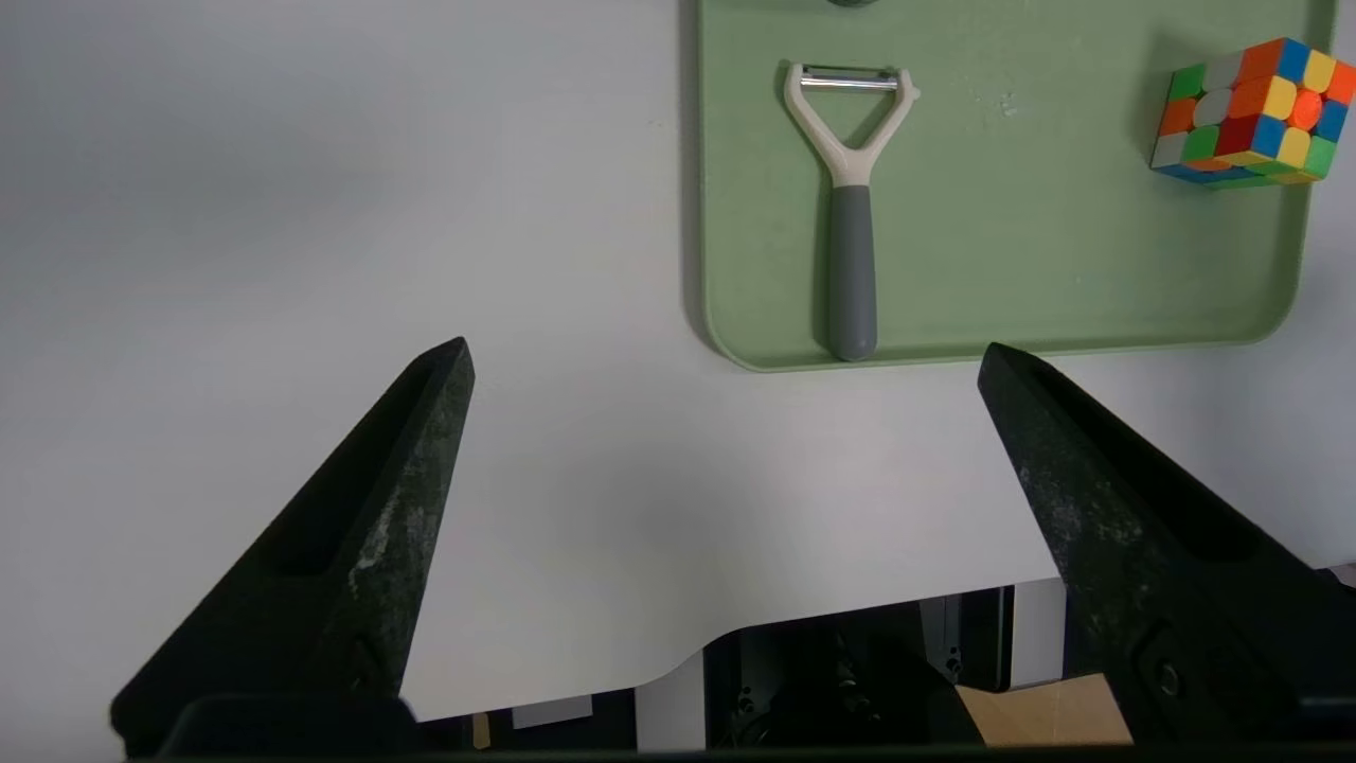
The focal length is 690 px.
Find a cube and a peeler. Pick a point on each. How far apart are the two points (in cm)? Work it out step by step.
Cube: at (1250, 112), depth ≈ 33.8 cm
Peeler: at (851, 212), depth ≈ 32.9 cm
Gap across the image ≈ 21.0 cm
Depth gap = 33.8 - 32.9 = 0.9 cm
Total distance = √(gap across the image² + depth gap²) = √(21.0² + 0.9²) = 21.0 cm
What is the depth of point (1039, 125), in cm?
36.5
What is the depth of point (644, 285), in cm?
32.7
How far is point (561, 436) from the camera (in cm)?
32.8
